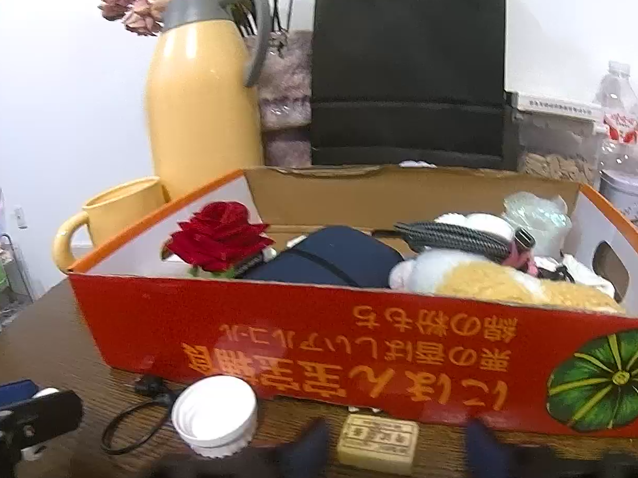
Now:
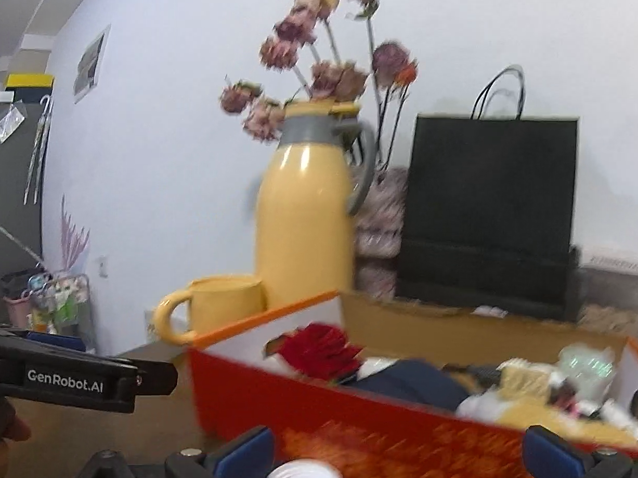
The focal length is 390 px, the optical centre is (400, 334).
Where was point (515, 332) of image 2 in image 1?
[449, 184]
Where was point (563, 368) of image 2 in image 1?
[511, 219]
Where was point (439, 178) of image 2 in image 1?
[348, 34]
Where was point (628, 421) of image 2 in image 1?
[596, 279]
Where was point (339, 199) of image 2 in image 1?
[234, 72]
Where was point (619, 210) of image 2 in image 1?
[557, 57]
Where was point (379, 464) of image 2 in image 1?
[299, 366]
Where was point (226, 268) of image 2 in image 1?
[136, 178]
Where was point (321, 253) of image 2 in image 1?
[220, 134]
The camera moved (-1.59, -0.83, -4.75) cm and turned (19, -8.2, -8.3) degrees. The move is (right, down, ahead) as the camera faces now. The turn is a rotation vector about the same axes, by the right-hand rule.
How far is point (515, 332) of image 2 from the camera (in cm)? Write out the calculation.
Same point in image 1: (449, 184)
Lens distortion: too large to triangulate
Depth ≈ 38.3 cm
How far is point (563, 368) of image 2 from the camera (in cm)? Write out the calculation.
Same point in image 1: (511, 219)
Lens distortion: too large to triangulate
Depth ≈ 33.2 cm
